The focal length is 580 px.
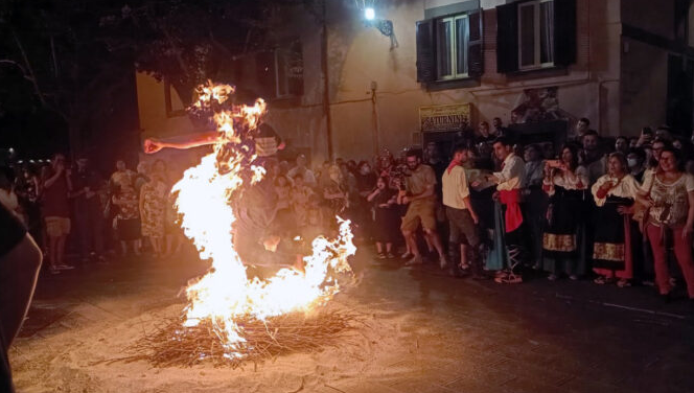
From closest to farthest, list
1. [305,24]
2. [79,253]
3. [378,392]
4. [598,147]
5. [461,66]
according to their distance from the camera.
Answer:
[378,392] < [598,147] < [79,253] < [461,66] < [305,24]

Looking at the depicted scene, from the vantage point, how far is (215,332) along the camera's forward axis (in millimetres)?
6301

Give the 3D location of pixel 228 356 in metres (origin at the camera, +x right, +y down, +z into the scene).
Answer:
(-1.21, 1.63, 5.91)

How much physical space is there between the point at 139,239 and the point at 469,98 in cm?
891

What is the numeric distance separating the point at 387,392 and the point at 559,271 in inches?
206

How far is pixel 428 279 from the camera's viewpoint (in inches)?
379

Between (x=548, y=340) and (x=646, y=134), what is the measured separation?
549 cm

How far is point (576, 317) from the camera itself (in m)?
7.07

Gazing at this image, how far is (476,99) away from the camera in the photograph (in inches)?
593

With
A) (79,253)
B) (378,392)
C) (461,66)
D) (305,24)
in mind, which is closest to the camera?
(378,392)

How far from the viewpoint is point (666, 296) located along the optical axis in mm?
7682

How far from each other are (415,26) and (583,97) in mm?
5099

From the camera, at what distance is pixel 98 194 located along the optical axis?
13.0 meters

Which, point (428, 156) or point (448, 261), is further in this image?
point (428, 156)

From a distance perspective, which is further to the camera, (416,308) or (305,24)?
(305,24)

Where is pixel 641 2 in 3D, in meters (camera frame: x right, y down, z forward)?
(6.76, -4.45, 13.45)

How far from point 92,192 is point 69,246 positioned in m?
1.81

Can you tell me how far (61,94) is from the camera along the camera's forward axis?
19.8 m

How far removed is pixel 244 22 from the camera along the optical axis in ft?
54.0

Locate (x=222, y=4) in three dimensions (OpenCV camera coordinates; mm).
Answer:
(-3330, -5113, 15610)

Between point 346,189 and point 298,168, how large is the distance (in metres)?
1.84

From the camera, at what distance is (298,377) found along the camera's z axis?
538cm
